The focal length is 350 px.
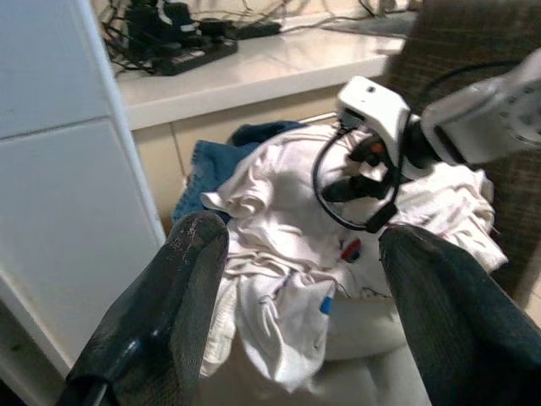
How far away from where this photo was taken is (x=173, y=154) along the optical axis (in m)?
0.64

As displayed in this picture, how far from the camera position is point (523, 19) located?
0.47m

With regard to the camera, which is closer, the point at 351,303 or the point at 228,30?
the point at 351,303

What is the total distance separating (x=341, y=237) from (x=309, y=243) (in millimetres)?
32

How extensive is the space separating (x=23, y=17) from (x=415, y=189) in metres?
0.35

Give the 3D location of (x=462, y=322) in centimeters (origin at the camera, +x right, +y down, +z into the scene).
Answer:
(3.4, 2.2, 6.2)

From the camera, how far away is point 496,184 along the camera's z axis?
478 mm

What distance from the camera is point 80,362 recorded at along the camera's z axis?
56 millimetres

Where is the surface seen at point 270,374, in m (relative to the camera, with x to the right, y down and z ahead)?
(-0.002, 0.147, 0.292)

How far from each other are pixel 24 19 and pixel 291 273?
26.1cm

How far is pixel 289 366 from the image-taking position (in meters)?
0.29

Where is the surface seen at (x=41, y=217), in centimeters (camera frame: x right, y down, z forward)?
(-19.0, 1.3, 28.0)

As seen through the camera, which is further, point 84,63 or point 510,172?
point 510,172

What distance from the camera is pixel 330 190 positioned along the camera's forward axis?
0.37 m

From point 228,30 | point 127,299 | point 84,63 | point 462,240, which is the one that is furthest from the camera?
point 228,30

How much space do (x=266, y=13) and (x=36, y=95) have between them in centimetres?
100.8

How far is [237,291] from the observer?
0.29 meters

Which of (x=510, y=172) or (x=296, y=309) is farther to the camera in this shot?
(x=510, y=172)

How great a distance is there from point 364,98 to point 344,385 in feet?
0.88

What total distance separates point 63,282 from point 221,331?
0.520ft

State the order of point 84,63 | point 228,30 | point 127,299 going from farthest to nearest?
point 228,30, point 84,63, point 127,299

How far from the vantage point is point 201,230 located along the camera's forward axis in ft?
0.28

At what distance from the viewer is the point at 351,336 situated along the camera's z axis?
1.003 feet
